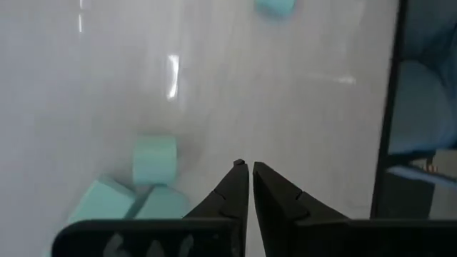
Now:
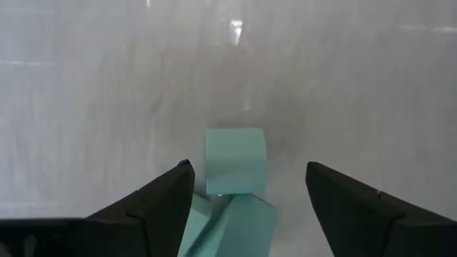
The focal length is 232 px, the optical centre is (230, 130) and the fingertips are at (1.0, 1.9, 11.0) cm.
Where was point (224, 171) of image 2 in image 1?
[147, 167]
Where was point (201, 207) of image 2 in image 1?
[128, 193]
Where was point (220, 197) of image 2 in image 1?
[143, 186]
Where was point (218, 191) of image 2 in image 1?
[142, 181]
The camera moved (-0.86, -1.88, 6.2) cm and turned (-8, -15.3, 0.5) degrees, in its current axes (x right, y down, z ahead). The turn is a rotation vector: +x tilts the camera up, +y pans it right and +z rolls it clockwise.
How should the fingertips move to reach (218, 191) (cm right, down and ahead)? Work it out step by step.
Match in image 1: (142, 181)
Lens distortion: small
Without the rotation = (142, 181) rotated by (8, 15.3, -0.5) degrees = (209, 146)
Shift in y = 146 − 191 = -45 px
Pixels from centre = 146 − 130 = 16 px
Depth = (focal length × move down − pixels from centre × move ahead) / shift = (232 × (-1.88) − 16 × 6.2) / (-45) = (-436.16 − 99.2) / (-45) = -535.36 / (-45) = 11.9 cm
Right of the camera = (x − centre x) × depth / focal length = (218 − 230) × 11.9 / 232 = -0.6 cm
Down from the camera = (y − centre y) × depth / focal length = (191 − 130) × 11.9 / 232 = 3.1 cm
Offset = (right, down, depth) − fingertips = (-0.6, 3.1, 11.9) − (1.0, 1.9, 11.0) = (-1.6, 1.2, 0.9) cm
Between the fingers? maybe
